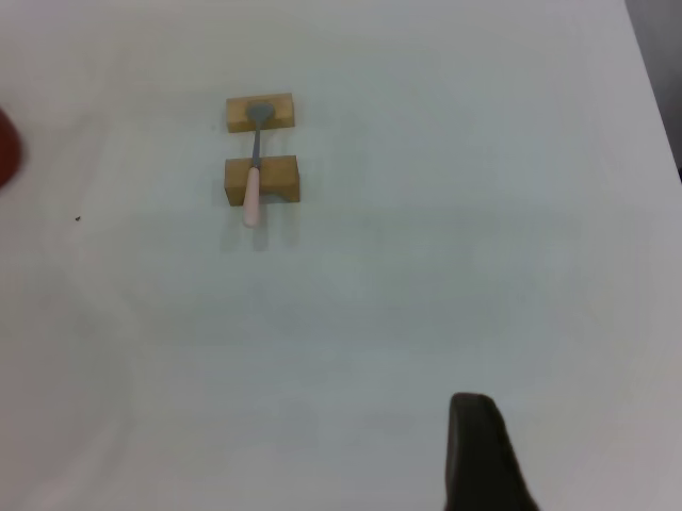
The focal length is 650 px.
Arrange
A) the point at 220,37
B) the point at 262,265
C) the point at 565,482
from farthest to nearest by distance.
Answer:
1. the point at 220,37
2. the point at 262,265
3. the point at 565,482

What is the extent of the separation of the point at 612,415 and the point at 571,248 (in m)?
0.140

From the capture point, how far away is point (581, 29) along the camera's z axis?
2.185 feet

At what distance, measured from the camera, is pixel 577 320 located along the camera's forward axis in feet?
1.671

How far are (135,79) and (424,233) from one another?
32.9cm

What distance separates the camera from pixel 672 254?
53.6 cm

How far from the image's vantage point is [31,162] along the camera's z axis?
1.962ft

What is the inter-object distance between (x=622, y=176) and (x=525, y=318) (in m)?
0.172

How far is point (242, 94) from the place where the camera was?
0.634 meters

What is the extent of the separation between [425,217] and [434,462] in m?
0.206

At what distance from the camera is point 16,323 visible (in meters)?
0.520

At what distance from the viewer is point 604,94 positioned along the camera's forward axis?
2.044ft

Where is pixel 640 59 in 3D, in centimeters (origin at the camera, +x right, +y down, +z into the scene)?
(30.1, -19.9, 64.4)

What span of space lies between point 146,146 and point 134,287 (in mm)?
148

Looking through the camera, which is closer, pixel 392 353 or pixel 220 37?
pixel 392 353

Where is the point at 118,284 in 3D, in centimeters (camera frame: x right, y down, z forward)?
(-17.8, 2.0, 53.5)

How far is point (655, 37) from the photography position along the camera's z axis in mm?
924

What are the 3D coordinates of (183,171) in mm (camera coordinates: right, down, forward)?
(-137, -81, 589)

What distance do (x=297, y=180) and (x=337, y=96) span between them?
0.129 metres

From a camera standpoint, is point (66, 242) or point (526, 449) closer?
point (526, 449)

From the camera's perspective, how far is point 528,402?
1.570 ft

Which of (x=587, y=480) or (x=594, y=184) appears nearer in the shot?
(x=587, y=480)

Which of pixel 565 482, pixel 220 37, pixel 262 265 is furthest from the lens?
pixel 220 37
